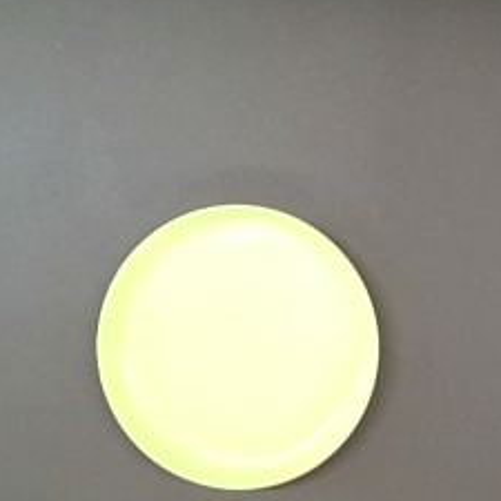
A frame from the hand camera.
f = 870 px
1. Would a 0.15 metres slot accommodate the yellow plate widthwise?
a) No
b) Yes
a) No
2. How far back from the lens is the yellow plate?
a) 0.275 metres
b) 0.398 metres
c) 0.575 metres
c) 0.575 metres
